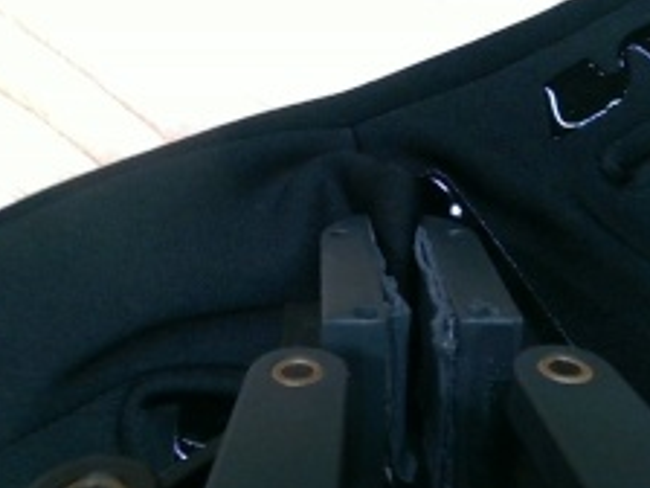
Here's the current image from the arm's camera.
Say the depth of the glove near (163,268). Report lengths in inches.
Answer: 4.1 inches
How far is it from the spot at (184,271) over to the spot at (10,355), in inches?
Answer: 1.2 inches
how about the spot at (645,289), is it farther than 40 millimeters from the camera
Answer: yes
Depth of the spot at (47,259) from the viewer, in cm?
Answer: 10.5 centimeters
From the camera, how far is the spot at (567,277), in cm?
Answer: 10.0 centimeters
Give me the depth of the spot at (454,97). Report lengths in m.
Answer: 0.109 meters
